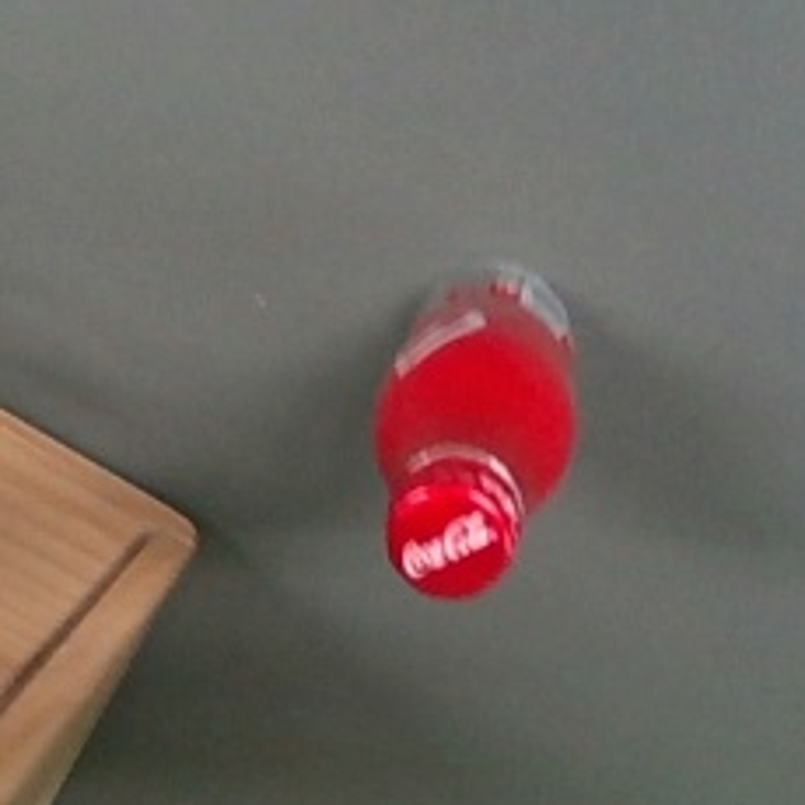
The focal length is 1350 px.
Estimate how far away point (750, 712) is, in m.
0.49
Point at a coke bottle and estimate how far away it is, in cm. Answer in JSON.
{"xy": [474, 446], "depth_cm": 30.9}
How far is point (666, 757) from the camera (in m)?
0.49
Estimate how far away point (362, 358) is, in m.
0.46
